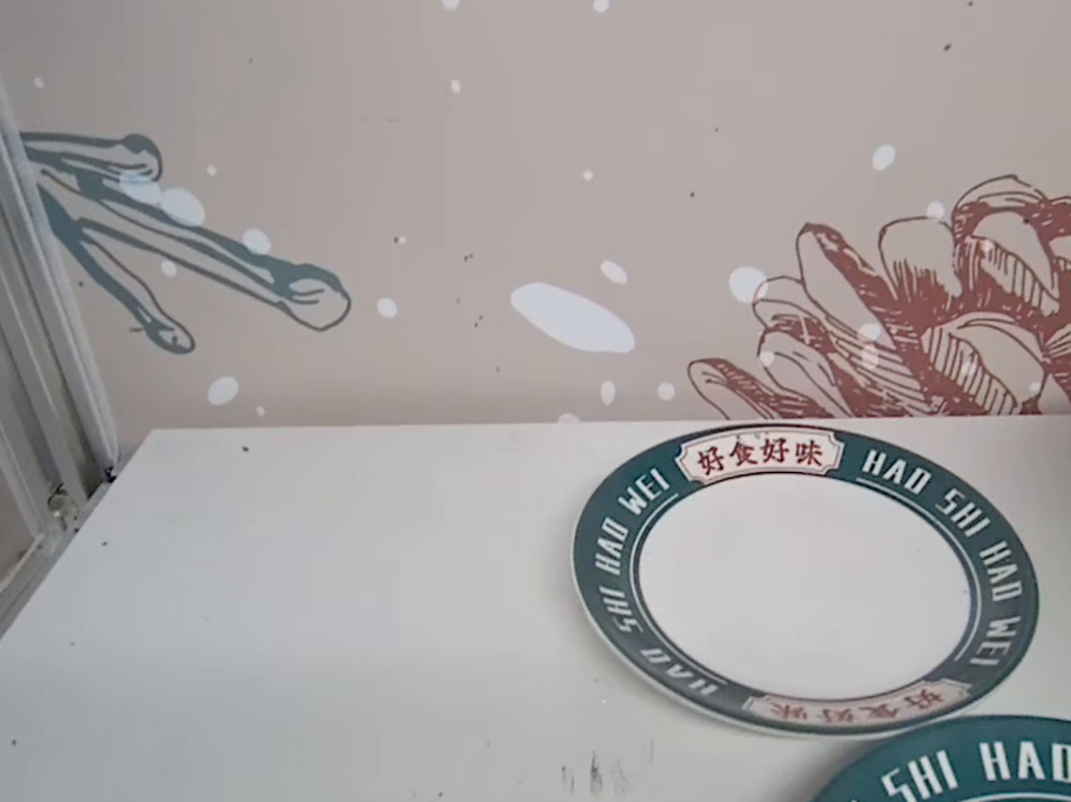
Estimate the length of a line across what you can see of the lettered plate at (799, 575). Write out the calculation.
Actual size ≈ 17.6 cm
Edges: (574, 547), (1036, 613)
Size in pixels = √((1036 − 574)² + (613 − 547)²) = 467 px
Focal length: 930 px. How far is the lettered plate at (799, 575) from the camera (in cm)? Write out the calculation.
Distance = focal length × actual size / size in pixels = 930 × 17.6 / 467 = 35.0 cm
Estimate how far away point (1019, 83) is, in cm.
42.4
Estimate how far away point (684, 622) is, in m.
0.356
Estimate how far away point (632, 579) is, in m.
0.372
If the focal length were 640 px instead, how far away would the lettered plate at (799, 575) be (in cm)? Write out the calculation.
Distance = focal length × actual size / size in pixels = 640 × 17.6 / 467 = 24.1 cm
